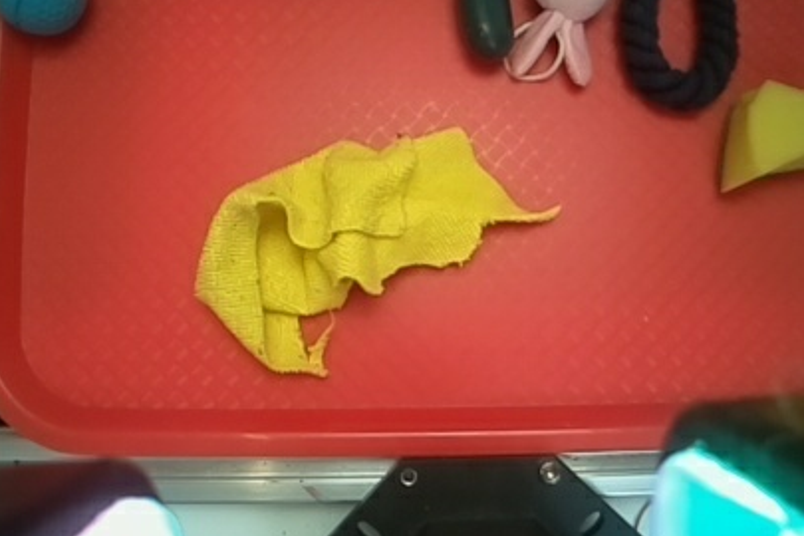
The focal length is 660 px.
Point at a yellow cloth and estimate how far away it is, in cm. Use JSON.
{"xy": [336, 247], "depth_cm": 23.8}
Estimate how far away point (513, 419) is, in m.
0.26
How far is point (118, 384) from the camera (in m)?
0.27
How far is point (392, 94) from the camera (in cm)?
28.1
